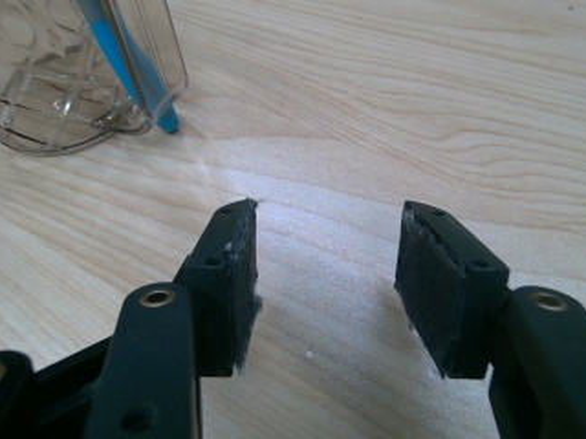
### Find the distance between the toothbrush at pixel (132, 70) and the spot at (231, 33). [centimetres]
roughly 8.5cm

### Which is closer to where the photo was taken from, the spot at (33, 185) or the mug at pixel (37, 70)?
the mug at pixel (37, 70)

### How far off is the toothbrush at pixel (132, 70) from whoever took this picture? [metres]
roughly 0.117m

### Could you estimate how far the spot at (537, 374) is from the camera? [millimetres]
roughly 56mm

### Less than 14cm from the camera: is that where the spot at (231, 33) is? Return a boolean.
false

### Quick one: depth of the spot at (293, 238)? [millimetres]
roughly 128mm

